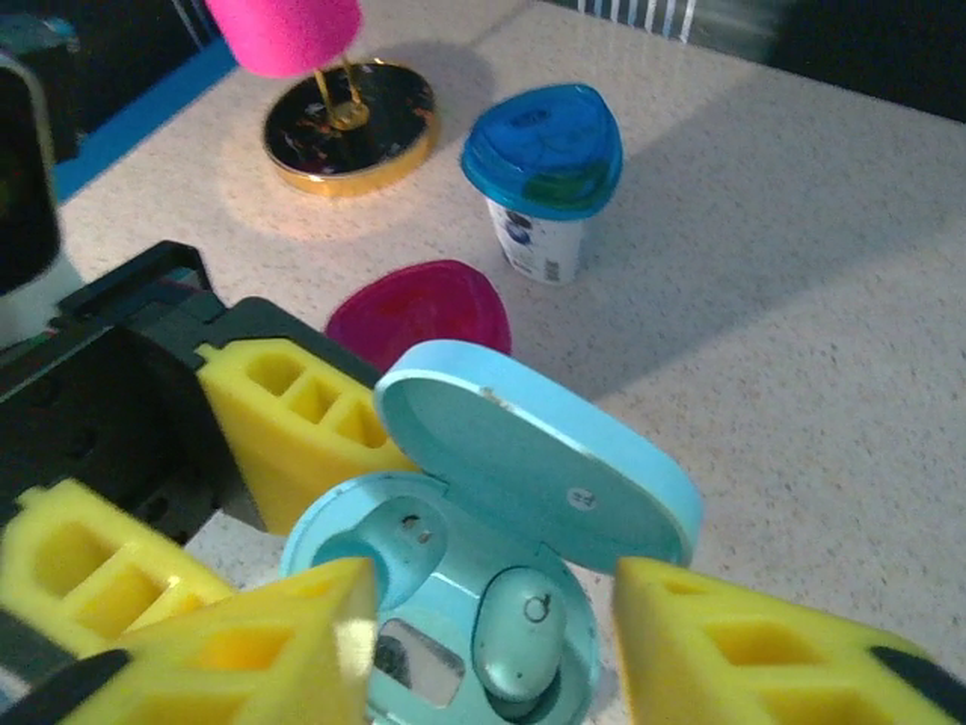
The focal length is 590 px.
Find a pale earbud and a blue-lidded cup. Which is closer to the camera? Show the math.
Pale earbud: at (521, 641), depth ≈ 9.7 cm
Blue-lidded cup: at (544, 175), depth ≈ 34.4 cm
Compare the depths: 9.7 < 34.4
Closer: pale earbud
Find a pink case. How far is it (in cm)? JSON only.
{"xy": [420, 308], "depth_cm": 29.8}
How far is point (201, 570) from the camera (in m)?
0.097
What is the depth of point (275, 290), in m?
0.451
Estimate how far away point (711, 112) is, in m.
0.501
